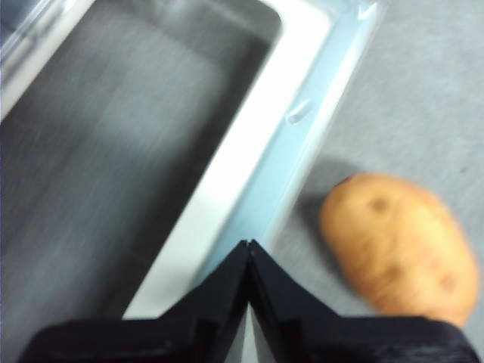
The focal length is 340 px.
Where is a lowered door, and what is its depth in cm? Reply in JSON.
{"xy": [113, 151], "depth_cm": 19.4}
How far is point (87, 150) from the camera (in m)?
0.19
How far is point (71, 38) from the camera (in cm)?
19.9
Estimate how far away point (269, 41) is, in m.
0.22
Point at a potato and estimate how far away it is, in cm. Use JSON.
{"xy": [398, 245], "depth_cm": 17.5}
